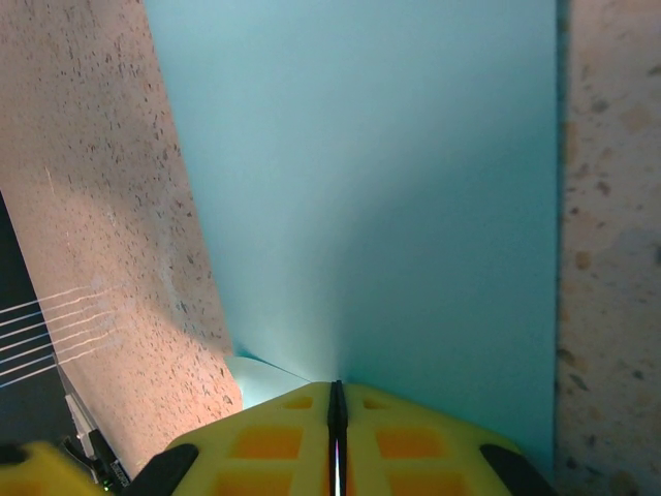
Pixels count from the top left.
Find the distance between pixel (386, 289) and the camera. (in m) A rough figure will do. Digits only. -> 0.08
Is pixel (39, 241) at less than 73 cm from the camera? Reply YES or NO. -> YES
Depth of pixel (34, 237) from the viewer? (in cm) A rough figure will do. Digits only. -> 41
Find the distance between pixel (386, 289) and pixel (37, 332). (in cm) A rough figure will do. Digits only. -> 70
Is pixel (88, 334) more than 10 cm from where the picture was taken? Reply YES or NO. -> YES
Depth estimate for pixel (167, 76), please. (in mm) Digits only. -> 114
